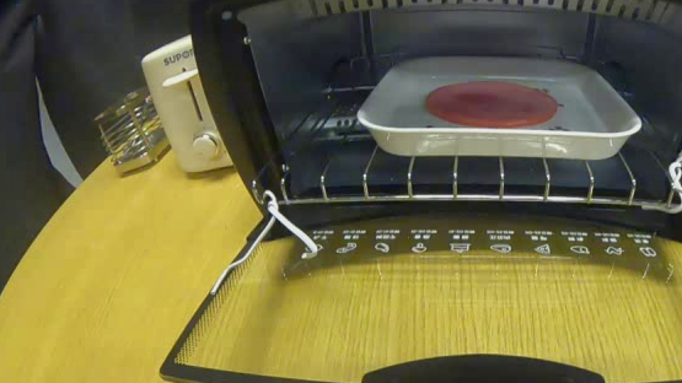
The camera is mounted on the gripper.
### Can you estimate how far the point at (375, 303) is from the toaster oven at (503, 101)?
15.4 centimetres

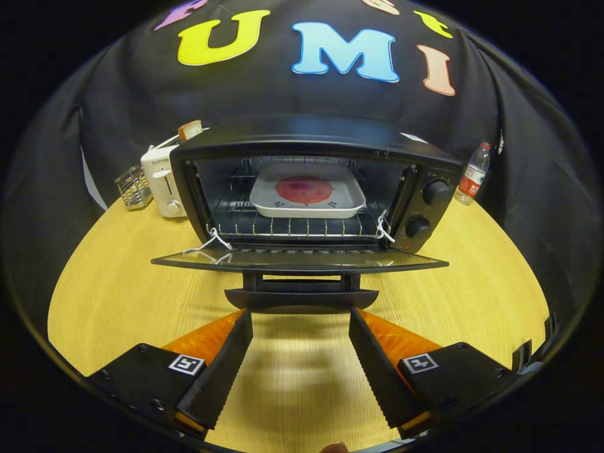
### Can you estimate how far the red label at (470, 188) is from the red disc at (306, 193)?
41.9 centimetres

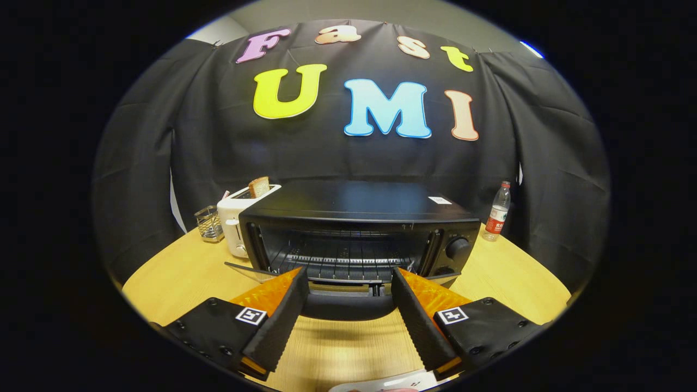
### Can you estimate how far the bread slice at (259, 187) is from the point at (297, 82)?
54.4 centimetres

